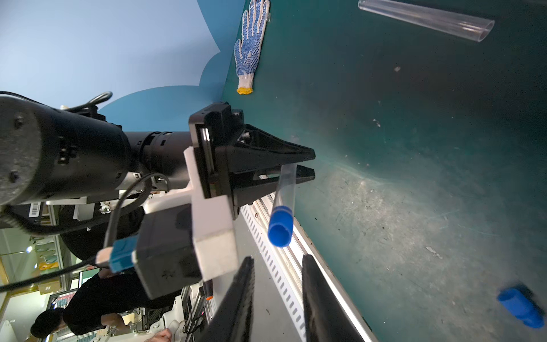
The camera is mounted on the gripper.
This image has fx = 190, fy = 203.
I'm trying to aim at the blue stopper at x=280, y=229 — tell me the sideways and up/down shift. Report lengths in cm. Answer in JSON. Positive means right and up.
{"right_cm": 0.3, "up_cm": 0.8}

What's the approach distance from the fingertips to the test tube at x=466, y=26? Report lengths in cm. Answer in JSON.
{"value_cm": 15.2}

What vertical correction in the tool frame aligns the tool tip with the test tube at x=466, y=26? Report lengths in cm. Answer in JSON. Positive means up.
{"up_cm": 11.2}

